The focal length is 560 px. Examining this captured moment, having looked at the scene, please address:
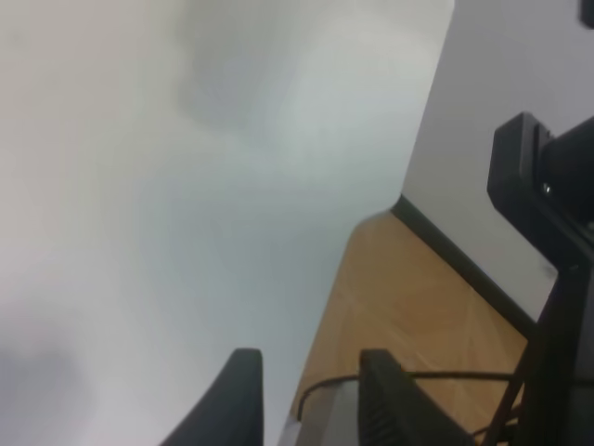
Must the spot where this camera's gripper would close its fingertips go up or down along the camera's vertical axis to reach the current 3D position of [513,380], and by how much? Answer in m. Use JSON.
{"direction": "down", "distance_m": 0.074}

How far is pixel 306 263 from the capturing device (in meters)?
0.267

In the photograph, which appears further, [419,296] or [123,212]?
[419,296]

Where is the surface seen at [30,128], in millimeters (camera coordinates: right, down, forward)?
(-99, -36, 207)

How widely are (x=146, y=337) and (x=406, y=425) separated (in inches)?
5.44

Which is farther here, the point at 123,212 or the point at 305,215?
the point at 305,215

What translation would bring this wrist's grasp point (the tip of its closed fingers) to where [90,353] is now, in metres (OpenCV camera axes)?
(-0.075, 0.012, 0.067)

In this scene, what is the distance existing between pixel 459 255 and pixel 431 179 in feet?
1.049

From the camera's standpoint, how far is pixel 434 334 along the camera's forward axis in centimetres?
150.5

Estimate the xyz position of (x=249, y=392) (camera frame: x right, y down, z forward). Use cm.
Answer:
(-0.9, 2.9, 9.9)

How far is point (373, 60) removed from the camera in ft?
1.223

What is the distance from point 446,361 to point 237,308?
136.2cm

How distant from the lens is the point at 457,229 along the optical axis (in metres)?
1.497

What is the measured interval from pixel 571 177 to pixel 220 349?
26.2 cm

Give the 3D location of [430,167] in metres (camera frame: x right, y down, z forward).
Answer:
(0.307, -0.142, 1.351)

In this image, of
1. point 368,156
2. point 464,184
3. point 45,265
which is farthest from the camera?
point 464,184

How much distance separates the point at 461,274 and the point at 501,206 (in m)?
1.345

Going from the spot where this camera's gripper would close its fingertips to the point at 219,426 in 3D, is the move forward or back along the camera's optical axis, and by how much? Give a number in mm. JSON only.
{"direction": "back", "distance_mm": 36}

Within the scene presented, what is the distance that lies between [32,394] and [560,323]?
0.328 meters

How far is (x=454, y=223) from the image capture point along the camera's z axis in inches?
58.29

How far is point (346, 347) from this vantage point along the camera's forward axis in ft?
4.239

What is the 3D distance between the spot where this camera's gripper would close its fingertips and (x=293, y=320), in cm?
12.7

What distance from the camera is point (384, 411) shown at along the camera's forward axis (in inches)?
3.75

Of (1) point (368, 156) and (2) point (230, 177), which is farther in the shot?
(1) point (368, 156)

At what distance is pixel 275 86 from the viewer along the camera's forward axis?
301 millimetres

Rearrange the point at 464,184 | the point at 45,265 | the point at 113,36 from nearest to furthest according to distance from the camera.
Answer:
the point at 45,265, the point at 113,36, the point at 464,184

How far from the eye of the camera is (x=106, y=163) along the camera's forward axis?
0.726 feet
